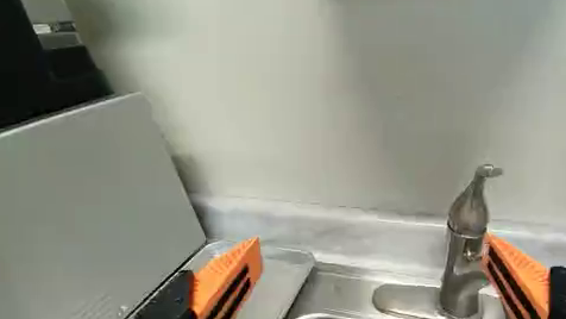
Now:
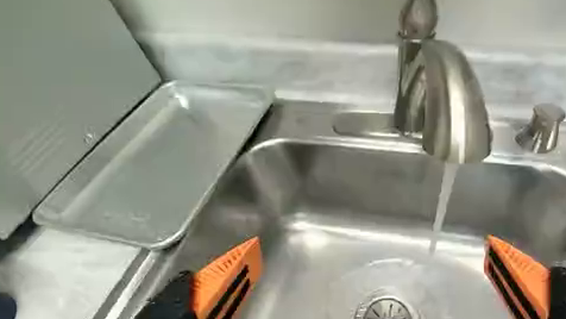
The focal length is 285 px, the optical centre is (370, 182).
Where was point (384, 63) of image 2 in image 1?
[429, 235]
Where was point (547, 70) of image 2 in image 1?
out of view
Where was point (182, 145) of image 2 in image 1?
hidden
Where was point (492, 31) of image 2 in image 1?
[535, 212]
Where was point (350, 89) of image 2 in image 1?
[390, 257]
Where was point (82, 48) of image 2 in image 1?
[146, 220]
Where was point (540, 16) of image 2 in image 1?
out of view
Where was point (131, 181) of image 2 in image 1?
out of view
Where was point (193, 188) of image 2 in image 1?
out of view
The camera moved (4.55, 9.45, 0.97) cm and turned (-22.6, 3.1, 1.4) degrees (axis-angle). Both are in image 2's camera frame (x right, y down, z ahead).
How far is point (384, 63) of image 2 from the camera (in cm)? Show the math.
In image 1: (429, 235)
Lens distortion: small
Without the rotation = (429, 235) rotated by (22.6, -3.1, -1.4) degrees = (413, 120)
Parallax in y = 120 - 63 = 57 px
Pixels from centre = 120 - 182 = -62 px
Depth = (focal length · move down - pixels from centre · move ahead) / parallax = (285 · 9.45 - (-62) · 0.97) / 57 = (2693.25 - (-60.14)) / 57 = 2753.39 / 57 = 48.3 cm
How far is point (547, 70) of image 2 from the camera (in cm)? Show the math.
In image 1: out of view, so can't triangulate
Estimated depth ≈ 43.3 cm
